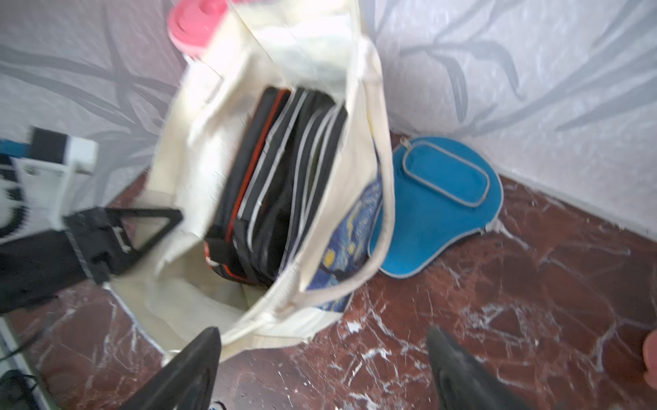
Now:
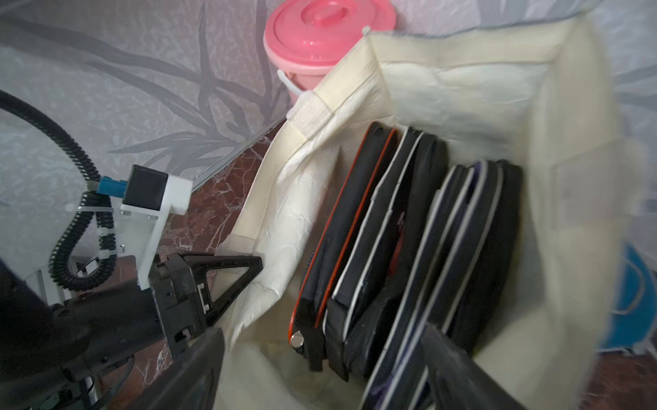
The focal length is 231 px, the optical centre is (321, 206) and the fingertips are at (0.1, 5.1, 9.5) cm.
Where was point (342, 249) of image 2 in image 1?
[243, 181]
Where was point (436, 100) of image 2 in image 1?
[301, 55]
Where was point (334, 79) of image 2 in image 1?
[214, 47]
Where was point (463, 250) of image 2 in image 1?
[327, 157]
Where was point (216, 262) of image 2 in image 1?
[132, 211]
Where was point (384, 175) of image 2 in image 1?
[276, 123]
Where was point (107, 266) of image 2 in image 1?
[18, 216]
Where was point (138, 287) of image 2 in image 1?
[53, 231]
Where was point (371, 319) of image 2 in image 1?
[267, 225]
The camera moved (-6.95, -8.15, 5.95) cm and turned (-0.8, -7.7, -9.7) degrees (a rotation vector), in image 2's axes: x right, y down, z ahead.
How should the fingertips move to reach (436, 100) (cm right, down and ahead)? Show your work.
Same point in image 1: (301, 55)
Lens distortion: small
Without the rotation = (301, 55) rotated by (0.8, 7.7, 9.7) degrees = (358, 51)
Parallax in x = 358 - 436 = -78 px
Pixels from centre = 358 - 321 = 37 px
Depth = (focal length * move right - pixels from centre * move ahead) / parallax = (231 * (-6.95) - 37 * 5.95) / (-78) = (-1605.45 - 220.15) / (-78) = -1825.6 / (-78) = 23.4 cm
Right of the camera ~ 11.7 cm
Down from the camera ~ -10.1 cm
Offset = (right, down, depth) - fingertips = (11.7, -10.1, 23.4) - (0.1, 5.1, 9.5) = (11.6, -15.2, 13.9) cm
Between the fingers? no
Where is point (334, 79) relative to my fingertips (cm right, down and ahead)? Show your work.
Same point in image 1: (214, 47)
Lens distortion: small
Without the rotation = (214, 47) rotated by (0.8, 7.7, 9.7) degrees = (276, 37)
Parallax in x = 276 - 334 = -58 px
Pixels from centre = 276 - 321 = -45 px
Depth = (focal length * move right - pixels from centre * move ahead) / parallax = (231 * (-6.95) - (-45) * 5.95) / (-58) = (-1605.45 - (-267.75)) / (-58) = -1337.7 / (-58) = 23.1 cm
Right of the camera ~ 1.3 cm
Down from the camera ~ -11.9 cm
Offset = (right, down, depth) - fingertips = (1.3, -11.9, 23.1) - (0.1, 5.1, 9.5) = (1.2, -17.0, 13.6) cm
Between the fingers? no
